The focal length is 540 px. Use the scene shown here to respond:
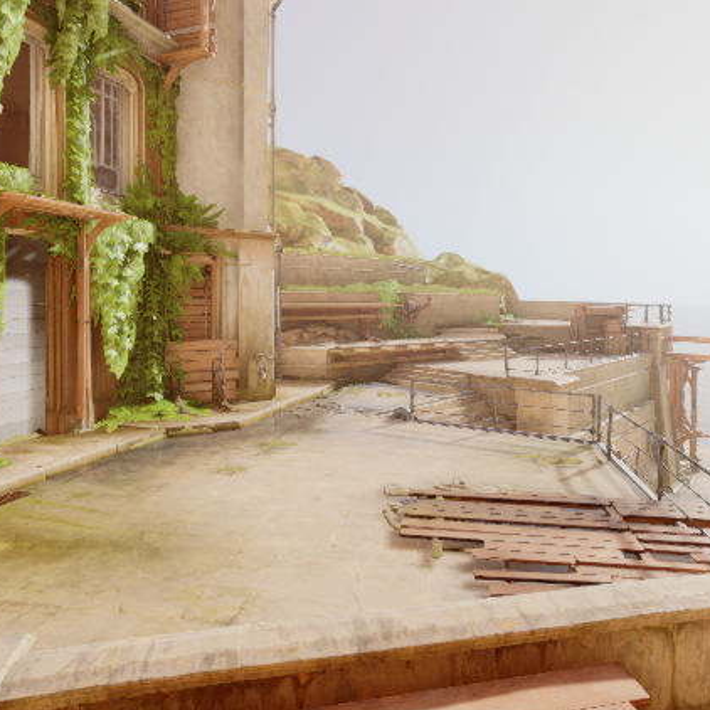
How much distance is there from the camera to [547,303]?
96.7 feet

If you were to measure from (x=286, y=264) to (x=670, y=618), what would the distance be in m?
19.0

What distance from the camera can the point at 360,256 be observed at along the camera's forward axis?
24357mm

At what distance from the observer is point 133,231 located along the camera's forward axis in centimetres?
1221

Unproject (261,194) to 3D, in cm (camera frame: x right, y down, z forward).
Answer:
(-252, -444, 1449)

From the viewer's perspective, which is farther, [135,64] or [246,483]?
[135,64]

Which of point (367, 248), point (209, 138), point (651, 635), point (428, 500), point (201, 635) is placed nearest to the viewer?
point (201, 635)

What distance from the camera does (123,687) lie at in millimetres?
2743

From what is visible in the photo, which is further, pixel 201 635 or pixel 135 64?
pixel 135 64

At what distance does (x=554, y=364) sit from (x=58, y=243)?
53.5ft

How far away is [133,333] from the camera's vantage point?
1260 centimetres

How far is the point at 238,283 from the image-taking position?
14.4m

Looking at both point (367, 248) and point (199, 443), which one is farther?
point (367, 248)

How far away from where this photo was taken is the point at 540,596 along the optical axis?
3.36 m

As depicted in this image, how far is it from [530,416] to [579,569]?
1014 centimetres

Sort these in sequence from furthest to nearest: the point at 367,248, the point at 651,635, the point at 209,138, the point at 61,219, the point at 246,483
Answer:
the point at 367,248
the point at 209,138
the point at 61,219
the point at 246,483
the point at 651,635

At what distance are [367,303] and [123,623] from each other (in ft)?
56.2

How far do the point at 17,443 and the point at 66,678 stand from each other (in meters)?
9.32

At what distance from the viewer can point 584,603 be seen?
326cm

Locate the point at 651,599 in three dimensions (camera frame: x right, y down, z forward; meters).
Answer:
(1.78, 1.44, 3.27)

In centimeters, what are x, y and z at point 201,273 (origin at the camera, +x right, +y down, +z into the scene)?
(-393, -216, 1389)

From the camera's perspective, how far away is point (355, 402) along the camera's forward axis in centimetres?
1545

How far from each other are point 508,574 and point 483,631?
2978 mm
